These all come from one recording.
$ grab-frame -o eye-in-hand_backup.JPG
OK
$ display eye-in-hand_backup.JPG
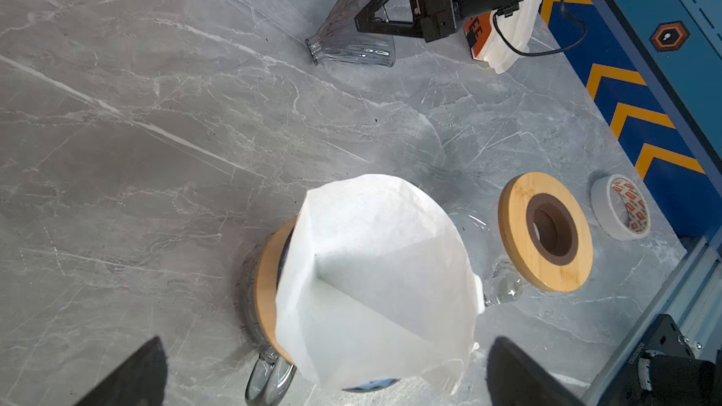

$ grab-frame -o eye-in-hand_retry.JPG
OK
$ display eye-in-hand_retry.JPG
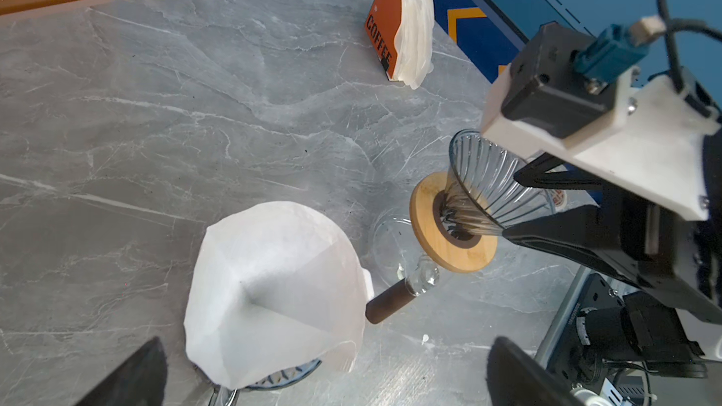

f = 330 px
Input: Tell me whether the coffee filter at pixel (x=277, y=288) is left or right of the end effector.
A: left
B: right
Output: A
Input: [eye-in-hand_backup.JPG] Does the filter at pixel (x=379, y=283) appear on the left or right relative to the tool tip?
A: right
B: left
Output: A
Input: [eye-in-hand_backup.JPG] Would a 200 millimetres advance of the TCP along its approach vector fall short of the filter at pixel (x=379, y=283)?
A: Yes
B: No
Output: B
